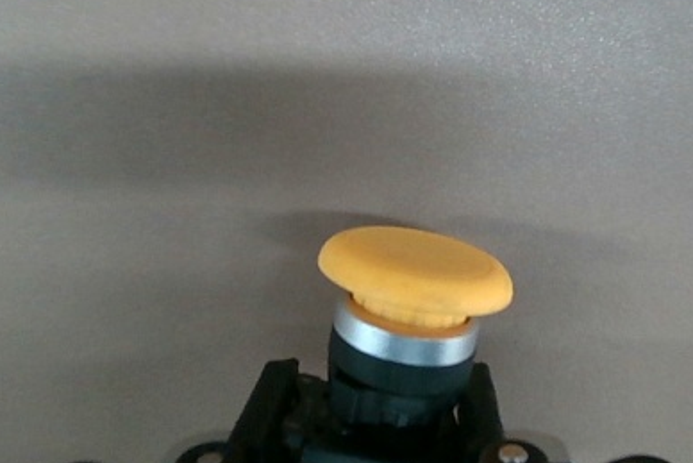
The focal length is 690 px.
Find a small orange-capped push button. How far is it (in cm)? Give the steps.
Position in the image: (427, 279)
Endpoints: (318, 256), (512, 298)
Size in the image = sqrt((512 - 318)^2 + (298 - 256)^2) = 198 px
Real size: about 3.9 cm
Depth = focal length * real size / size in the image = 690 * 3.9 / 198 = 13.6 cm
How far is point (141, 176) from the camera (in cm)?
16.7
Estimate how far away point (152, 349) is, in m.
0.170
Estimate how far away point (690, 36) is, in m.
0.171
